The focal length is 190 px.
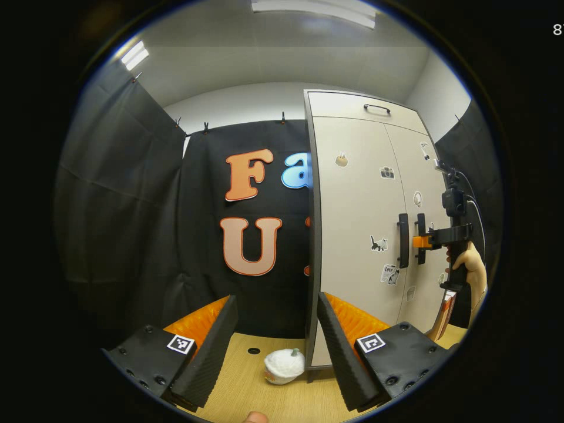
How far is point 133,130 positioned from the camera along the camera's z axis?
0.784 m

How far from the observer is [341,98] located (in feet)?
1.945

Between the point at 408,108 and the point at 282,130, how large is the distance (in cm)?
93.9

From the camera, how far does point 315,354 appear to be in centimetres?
43.3

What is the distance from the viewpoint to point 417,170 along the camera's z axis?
0.528 metres

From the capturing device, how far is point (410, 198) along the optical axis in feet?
1.682

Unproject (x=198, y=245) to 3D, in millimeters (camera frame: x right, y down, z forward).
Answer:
(-595, 275, 1232)

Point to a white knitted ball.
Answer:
[283, 366]

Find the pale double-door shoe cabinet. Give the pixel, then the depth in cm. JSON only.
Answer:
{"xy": [358, 194], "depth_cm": 51.8}

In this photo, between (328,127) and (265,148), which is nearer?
(328,127)

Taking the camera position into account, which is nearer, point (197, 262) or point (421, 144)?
point (421, 144)

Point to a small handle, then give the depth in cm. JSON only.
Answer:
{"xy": [376, 108], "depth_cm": 57.9}

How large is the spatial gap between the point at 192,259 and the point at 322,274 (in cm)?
107.2

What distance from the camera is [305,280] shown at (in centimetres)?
109.6

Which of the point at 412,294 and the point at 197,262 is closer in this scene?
the point at 412,294

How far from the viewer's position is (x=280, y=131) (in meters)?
1.301

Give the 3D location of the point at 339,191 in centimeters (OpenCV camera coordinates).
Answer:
(16.8, -6.7, 52.4)

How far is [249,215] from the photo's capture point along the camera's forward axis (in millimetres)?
1208

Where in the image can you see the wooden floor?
(245, 399)

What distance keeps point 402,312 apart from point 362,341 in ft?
2.013

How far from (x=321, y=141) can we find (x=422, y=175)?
395mm
